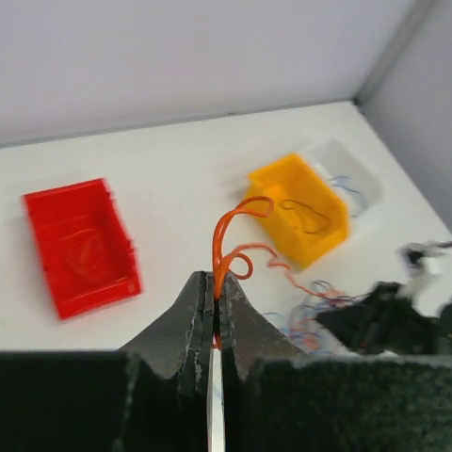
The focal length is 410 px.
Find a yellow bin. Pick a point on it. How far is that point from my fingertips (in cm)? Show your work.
Where the fingertips would meet: pixel (214, 279), depth ≈ 14.9 cm
Yellow bin: pixel (292, 185), depth ≈ 77.0 cm
Forward = object depth − fingertip depth = 77.0 − 14.9 = 62.1 cm
Right of the fingertips ≈ 14.0 cm
Down from the fingertips ≈ -10.0 cm
Total distance = √(forward² + right² + down²) = √(62.1² + 14.0² + (-10.0)²) = 64.4 cm
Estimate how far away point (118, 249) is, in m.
0.608
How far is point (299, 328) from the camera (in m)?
0.650
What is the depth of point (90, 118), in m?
0.757
